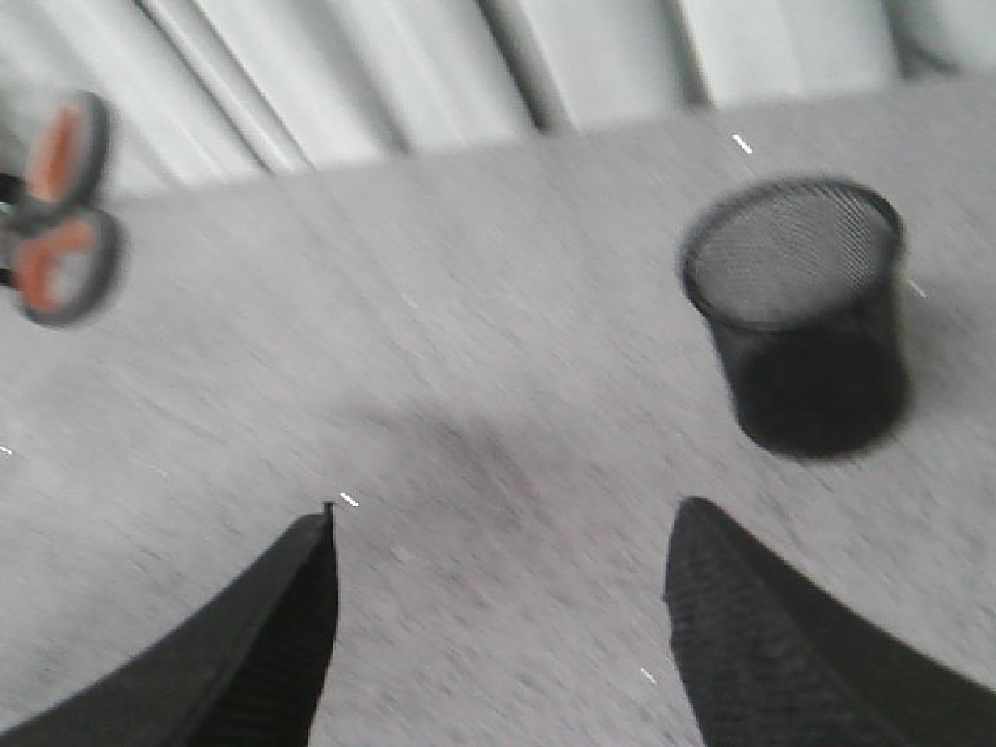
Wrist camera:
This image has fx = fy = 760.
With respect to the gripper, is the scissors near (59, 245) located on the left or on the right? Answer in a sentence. Relative to the end effector, the scissors near (59, 245) falls on the left.
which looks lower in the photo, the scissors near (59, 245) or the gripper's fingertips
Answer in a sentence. In the photo, the gripper's fingertips appear lower than the scissors near (59, 245).
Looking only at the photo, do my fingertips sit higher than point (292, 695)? Yes.
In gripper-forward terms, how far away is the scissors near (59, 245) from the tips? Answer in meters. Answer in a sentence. The axial distance from the jaws to the scissors near (59, 245) is 0.184 m.
